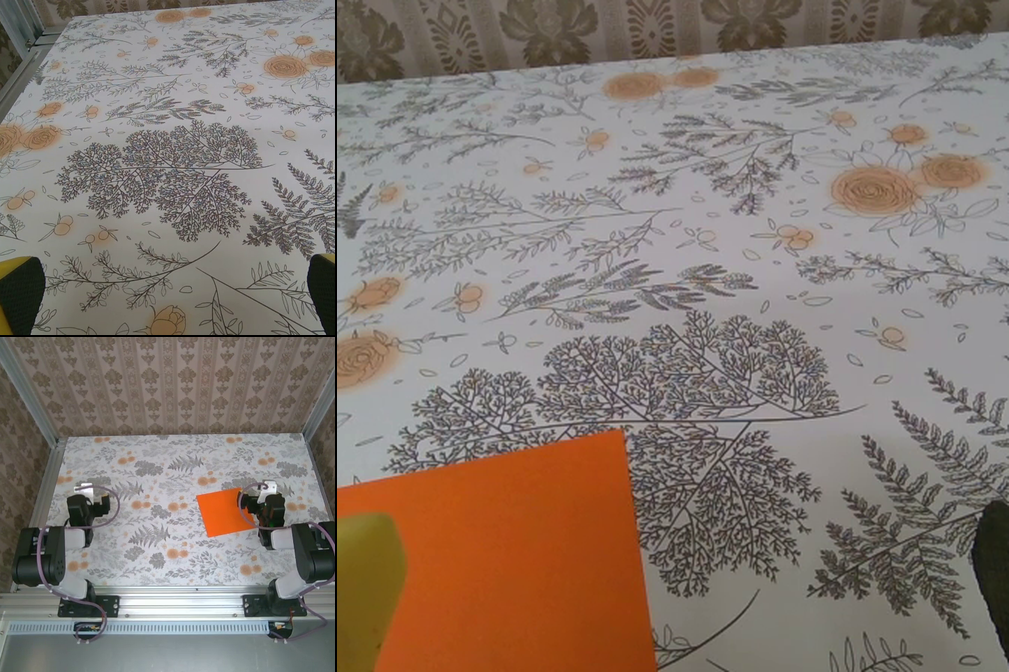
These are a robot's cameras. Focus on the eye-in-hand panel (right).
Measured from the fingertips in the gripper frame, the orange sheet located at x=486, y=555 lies 2.4 in to the left, 2.7 in down and 2.3 in forward.
